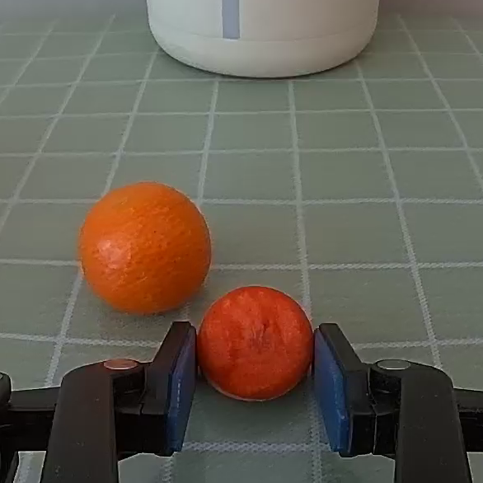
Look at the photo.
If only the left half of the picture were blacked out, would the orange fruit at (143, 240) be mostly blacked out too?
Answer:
yes
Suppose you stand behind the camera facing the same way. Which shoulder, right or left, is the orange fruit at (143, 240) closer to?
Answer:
left
